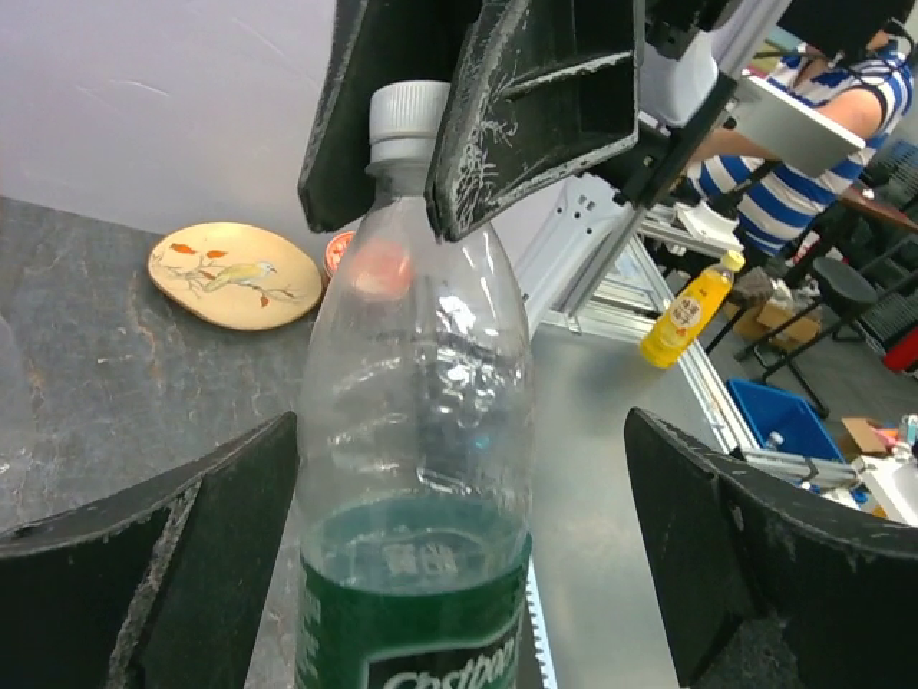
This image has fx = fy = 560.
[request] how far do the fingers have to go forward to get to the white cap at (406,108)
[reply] Roughly 4.5 cm
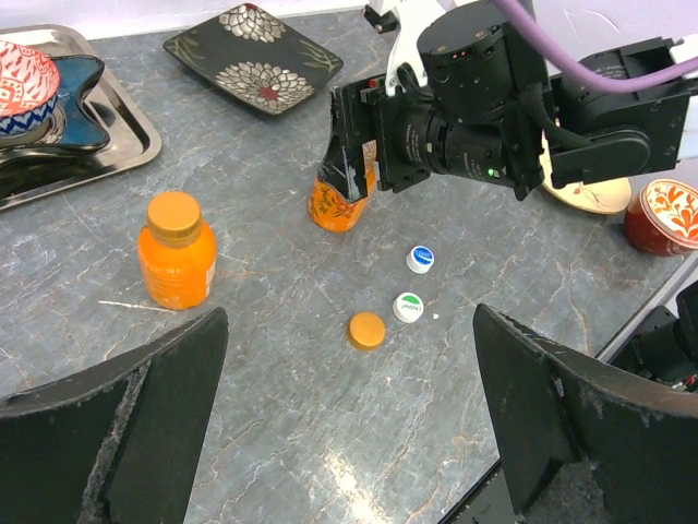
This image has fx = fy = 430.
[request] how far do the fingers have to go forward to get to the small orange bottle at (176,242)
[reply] Roughly 14.2 cm
